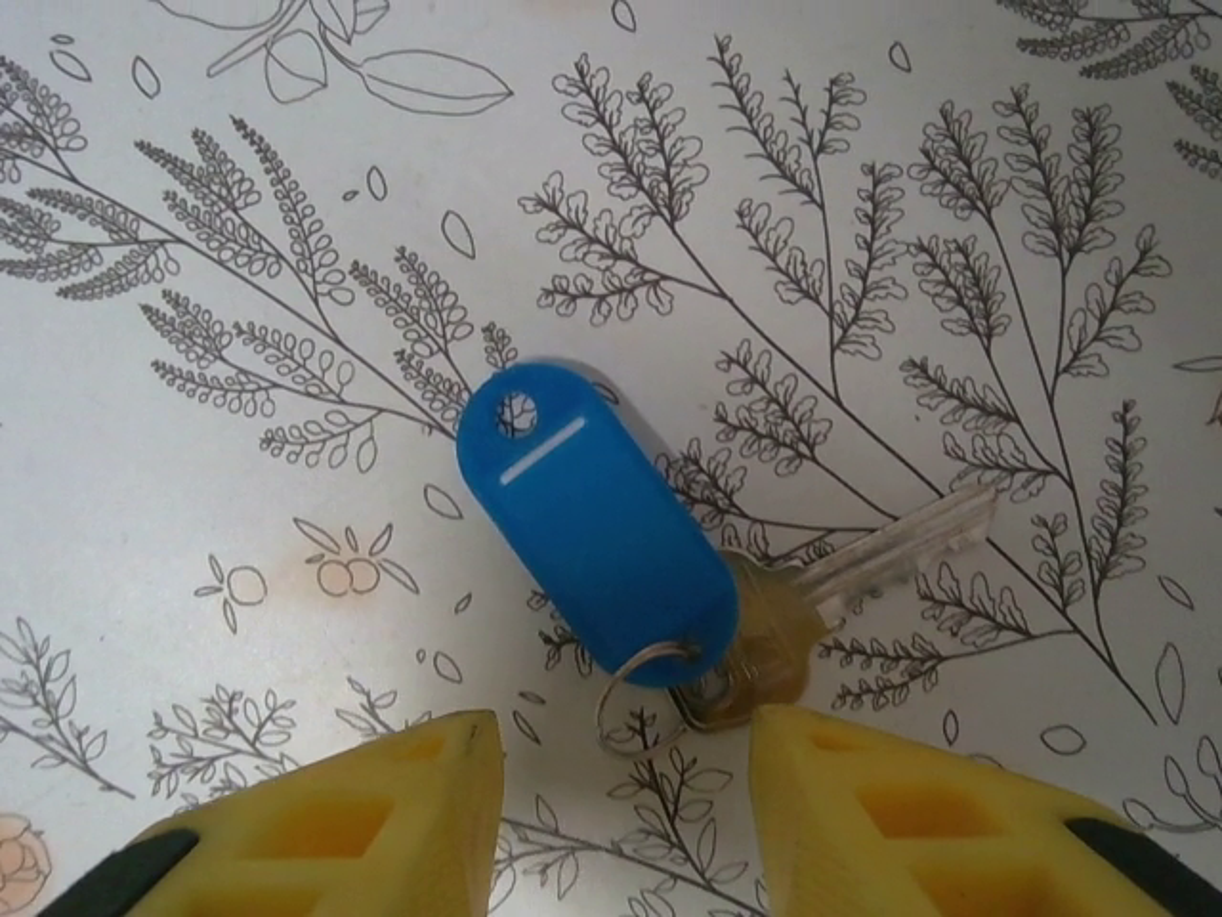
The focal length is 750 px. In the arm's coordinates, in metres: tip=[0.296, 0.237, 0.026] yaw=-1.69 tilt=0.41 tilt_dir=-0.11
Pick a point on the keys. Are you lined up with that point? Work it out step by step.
Keys: pixel (596, 516)
Going straight down, the gripper lands at: (625, 705)
Gap right in the image ~ -0.003 m
Gap up in the image ~ 0.028 m
Image right, in the arm's axes = (cos(yaw), sin(yaw)) = (cos(-1.69), sin(-1.69)) = (-0.119, -0.993)
Image up, in the arm's axes = (-sin(yaw), cos(yaw)) = (0.993, -0.119)
Move = gap right * image right + gap up * image up = -0.003 * (-0.119, -0.993) + 0.028 * (0.993, -0.119) = (0.028, 0.000) m
Goal = tip + move = (0.296, 0.237) + (0.028, 0.000) = (0.324, 0.237) m
Length of the move = sqrt(0.028**2 + 0.000**2) = 0.028 m
Lined up (within 0.02 m)? 0.028 >= 0.02, so no
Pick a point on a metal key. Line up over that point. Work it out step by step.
Metal key: pixel (898, 554)
Going straight down, the gripper lands at: (625, 705)
Gap right in the image ~ 0.039 m
Gap up in the image ~ 0.021 m
Image right, in the arm's axes = (cos(yaw), sin(yaw)) = (cos(-1.69), sin(-1.69)) = (-0.119, -0.993)
Image up, in the arm's axes = (-sin(yaw), cos(yaw)) = (0.993, -0.119)
Move = gap right * image right + gap up * image up = 0.039 * (-0.119, -0.993) + 0.021 * (0.993, -0.119) = (0.016, -0.041) m
Goal = tip + move = (0.296, 0.237) + (0.016, -0.041) = (0.312, 0.196) m
Length of the move = sqrt(0.016**2 + (-0.041)**2) = 0.044 m
Lined up before moving (within 0.02 m)? 0.044 >= 0.02, so no
